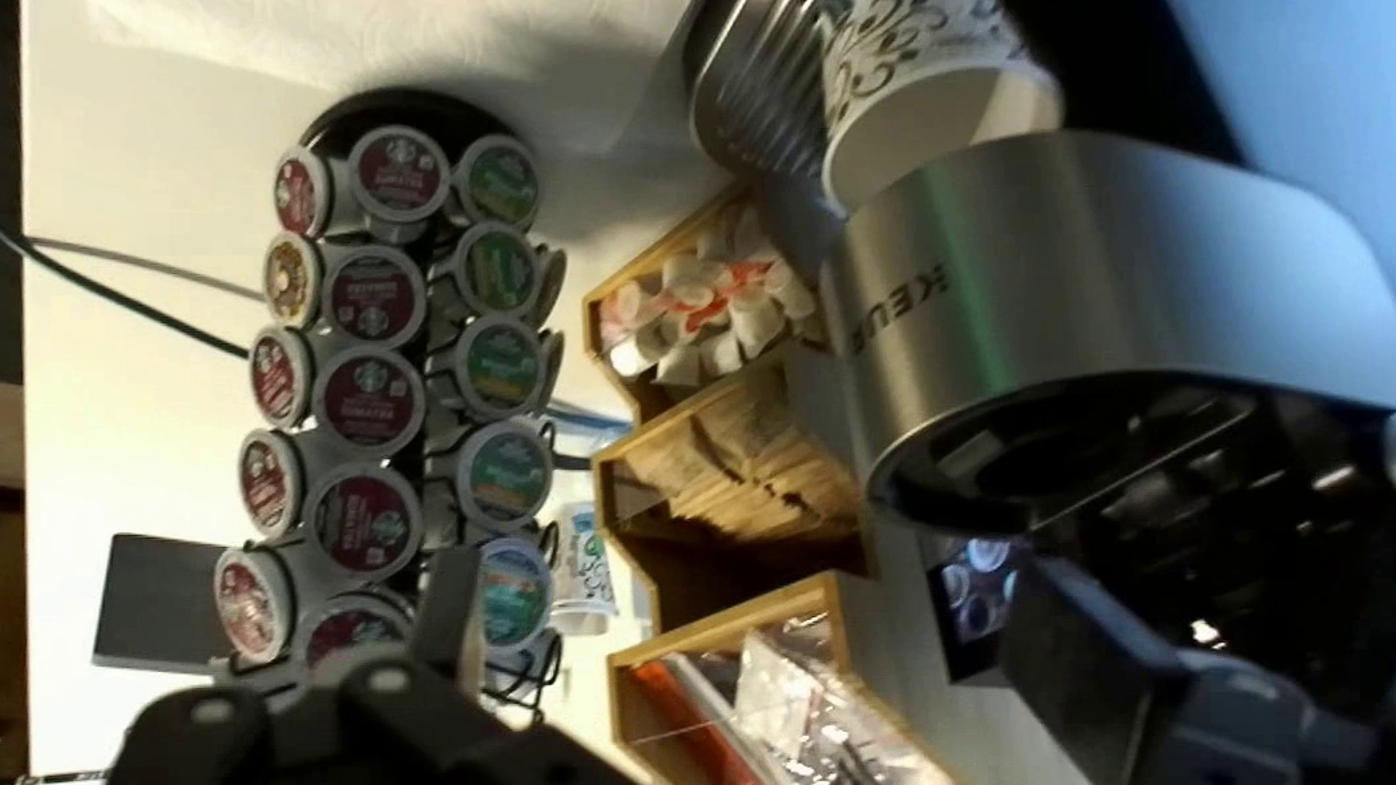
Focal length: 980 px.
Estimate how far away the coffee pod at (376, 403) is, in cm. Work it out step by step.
Actual span: about 4.9 cm
Edge pixels: (314, 394), (425, 410)
Span in the image = sqrt((425 - 314)^2 + (410 - 394)^2) = 112 px
Depth = focal length * actual span / span in the image = 980 * 4.9 / 112 = 42.9 cm
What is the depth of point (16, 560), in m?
2.673
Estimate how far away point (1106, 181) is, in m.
0.297
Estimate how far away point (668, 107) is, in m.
0.542
